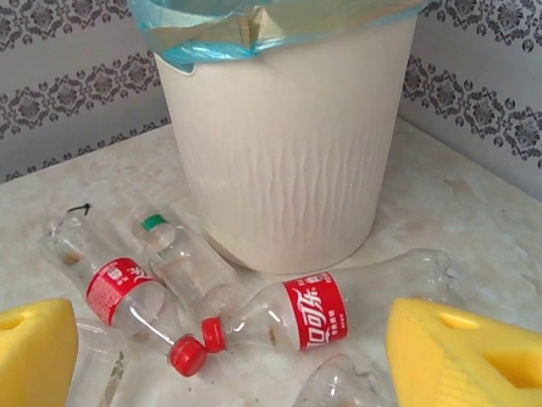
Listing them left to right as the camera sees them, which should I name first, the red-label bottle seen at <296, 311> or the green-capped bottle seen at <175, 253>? The green-capped bottle
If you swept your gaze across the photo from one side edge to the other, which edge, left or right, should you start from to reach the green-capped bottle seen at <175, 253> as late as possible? Right
